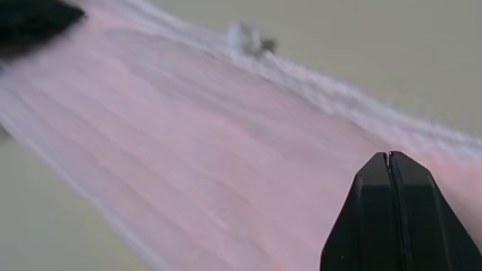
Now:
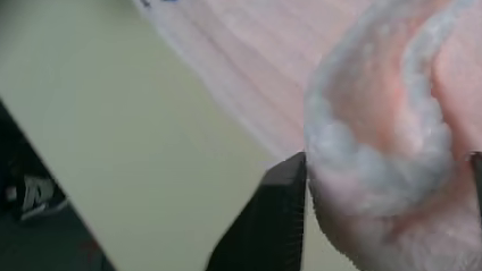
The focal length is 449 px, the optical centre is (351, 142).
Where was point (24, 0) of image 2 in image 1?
out of view
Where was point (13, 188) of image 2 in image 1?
out of view
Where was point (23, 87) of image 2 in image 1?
out of view
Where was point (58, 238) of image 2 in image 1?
out of view
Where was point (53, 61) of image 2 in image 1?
out of view
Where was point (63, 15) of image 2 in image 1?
out of view
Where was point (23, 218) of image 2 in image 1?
out of view
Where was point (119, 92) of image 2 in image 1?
out of view
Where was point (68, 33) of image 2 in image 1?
out of view
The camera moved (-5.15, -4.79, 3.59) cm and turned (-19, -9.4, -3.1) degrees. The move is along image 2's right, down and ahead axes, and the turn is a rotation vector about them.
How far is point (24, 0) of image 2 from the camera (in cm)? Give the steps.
Same point in image 1: out of view, so can't triangulate
Depth by eye ≈ 31.4 cm
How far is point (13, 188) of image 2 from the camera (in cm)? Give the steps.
Same point in image 1: out of view, so can't triangulate
Depth by eye ≈ 111.3 cm
